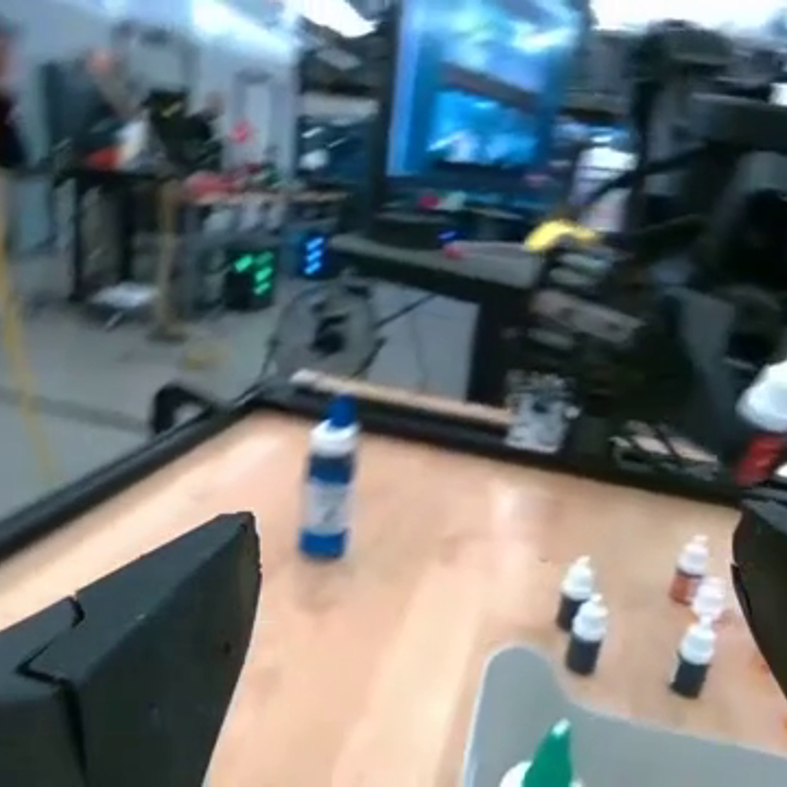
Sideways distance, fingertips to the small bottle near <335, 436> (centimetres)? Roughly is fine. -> Left 7 cm
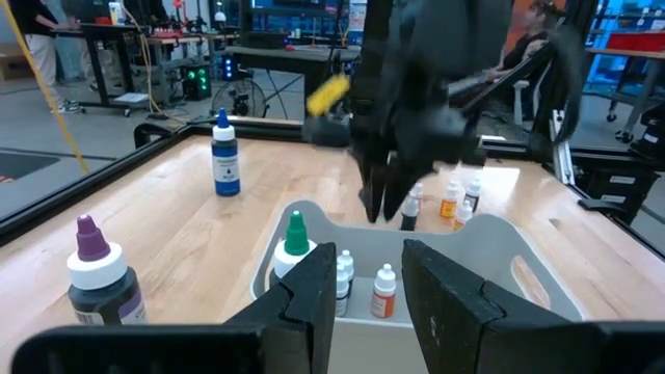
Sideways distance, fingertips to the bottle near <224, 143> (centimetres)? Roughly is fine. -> Left 15 cm
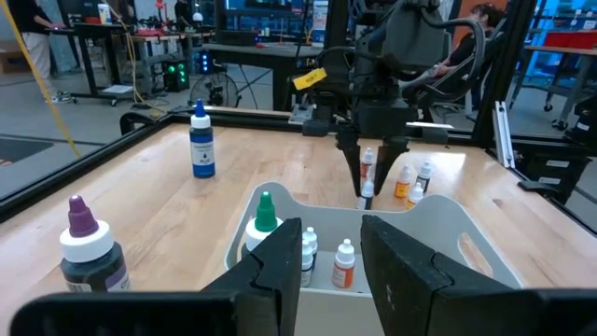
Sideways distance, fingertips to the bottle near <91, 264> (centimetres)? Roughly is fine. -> Left 14 cm
